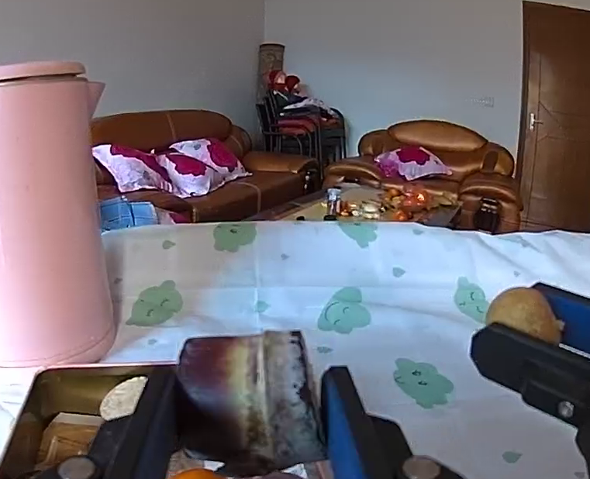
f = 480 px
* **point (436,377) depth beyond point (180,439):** 9.3 inches.
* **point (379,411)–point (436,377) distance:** 2.7 inches.
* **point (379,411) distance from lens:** 11.8 inches.
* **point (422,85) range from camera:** 163.0 inches.
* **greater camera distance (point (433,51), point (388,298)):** Point (433,51).
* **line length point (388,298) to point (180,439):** 14.6 inches.
